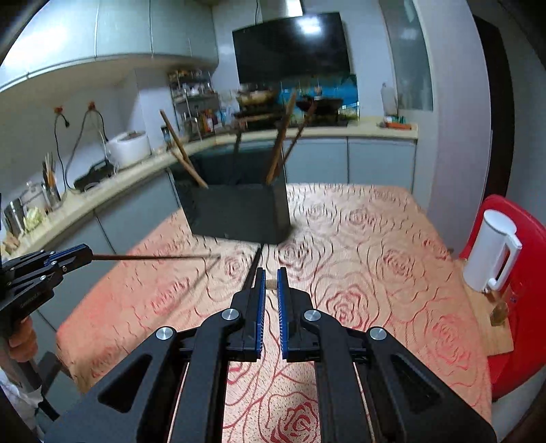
Prompt: Camera-wise, pixel <208, 292> or pixel <337, 160>, which is closer?
Response: pixel <208, 292>

Prompt: How far does pixel <185, 56> lie from the point of view of this shot in millimetres? A rough figure will do. Spell it out.
Response: one thousand fifty millimetres

Prompt: What's the distance from my viewpoint to pixel <123, 220> in millimetres? A rough figure will do. Spell it out.
Response: seven hundred six millimetres

Prompt: Roughly how far is pixel <337, 160> from pixel <123, 220> in the actual scene in millimetres? A rough figure will do. Spell it out.
Response: one thousand seventy-six millimetres

Prompt: For my depth test, please say which of pixel <224, 294> and pixel <257, 112> is the farther object.
Response: pixel <257, 112>

Prompt: How far from the camera would you say pixel <193, 293> is in millimetres? A rough figure will do. Spell it out.
Response: two hundred ninety millimetres

